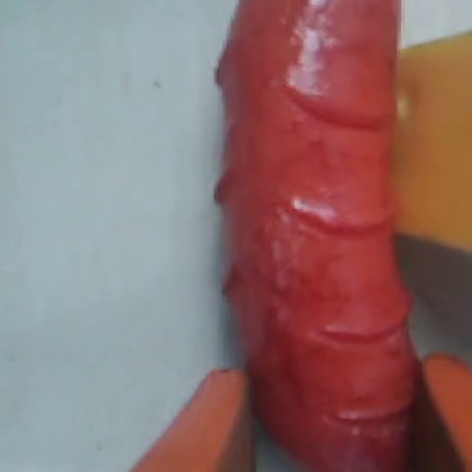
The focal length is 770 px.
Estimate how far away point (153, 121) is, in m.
0.13
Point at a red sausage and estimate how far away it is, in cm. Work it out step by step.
Pixel: (307, 68)
Edges: (224, 211), (394, 202)
Apparent size = √((394 - 224)² + (211 - 202)²) = 170 px
Physical size ≈ 2.5 cm
Depth = focal length · physical size / apparent size = 770 · 2.5 / 170 = 11.3 cm
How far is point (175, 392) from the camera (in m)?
0.14
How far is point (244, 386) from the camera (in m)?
0.11
